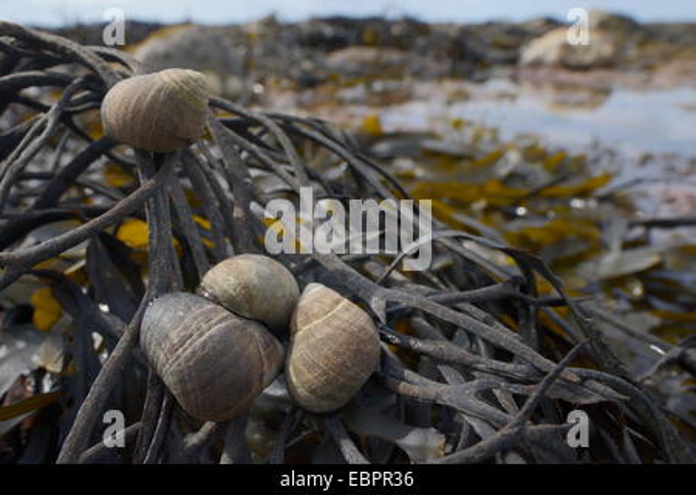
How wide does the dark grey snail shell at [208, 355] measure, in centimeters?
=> 2.3 cm
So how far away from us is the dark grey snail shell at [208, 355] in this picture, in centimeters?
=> 12.8 cm
